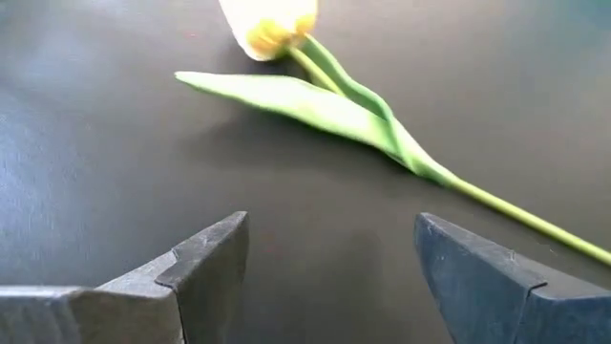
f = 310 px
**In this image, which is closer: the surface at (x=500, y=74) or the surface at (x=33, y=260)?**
the surface at (x=33, y=260)

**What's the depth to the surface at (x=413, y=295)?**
The surface at (x=413, y=295) sits about 5.2 inches away.

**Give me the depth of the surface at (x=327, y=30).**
6.5 inches, roughly.

